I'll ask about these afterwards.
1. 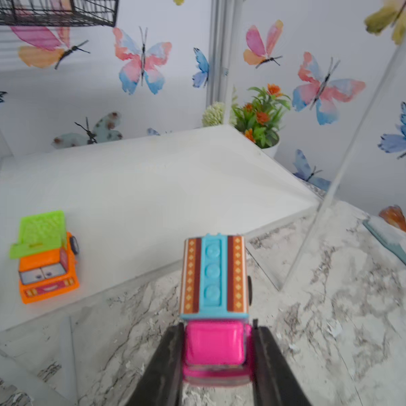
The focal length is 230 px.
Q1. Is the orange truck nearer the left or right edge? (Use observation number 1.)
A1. Left.

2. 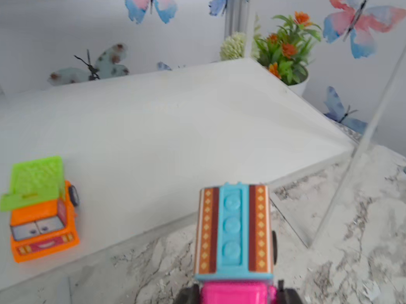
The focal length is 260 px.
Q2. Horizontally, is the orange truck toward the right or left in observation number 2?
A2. Left.

